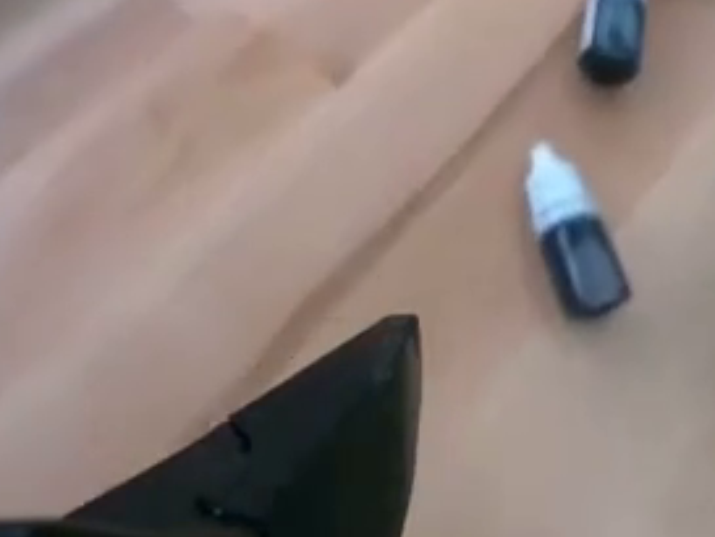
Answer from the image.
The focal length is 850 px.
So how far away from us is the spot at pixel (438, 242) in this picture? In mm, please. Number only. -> 230
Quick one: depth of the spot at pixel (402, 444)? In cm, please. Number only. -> 9.8
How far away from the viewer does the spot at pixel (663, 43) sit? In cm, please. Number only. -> 25.1
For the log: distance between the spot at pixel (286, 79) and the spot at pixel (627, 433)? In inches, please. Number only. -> 5.3
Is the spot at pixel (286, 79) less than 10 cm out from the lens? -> Nope
